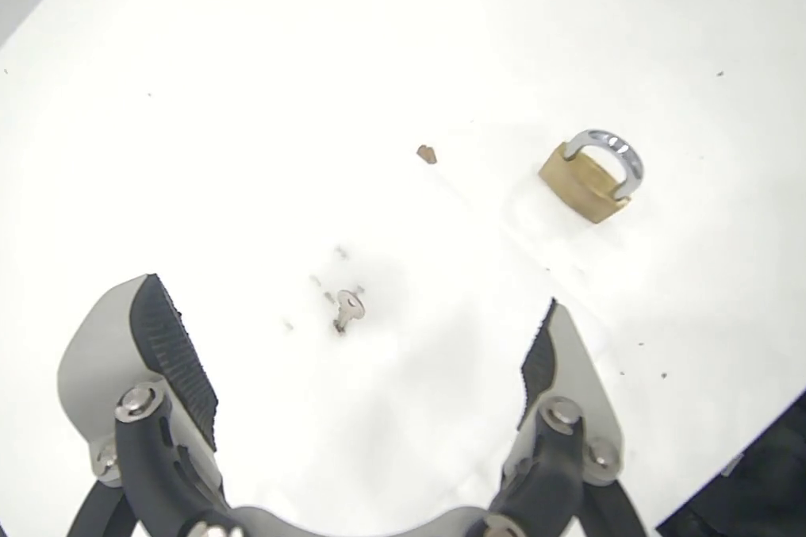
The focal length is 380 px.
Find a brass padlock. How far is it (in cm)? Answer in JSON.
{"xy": [578, 182], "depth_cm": 19.1}
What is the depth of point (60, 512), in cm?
25.6
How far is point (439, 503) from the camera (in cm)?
21.5
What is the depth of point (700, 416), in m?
0.197
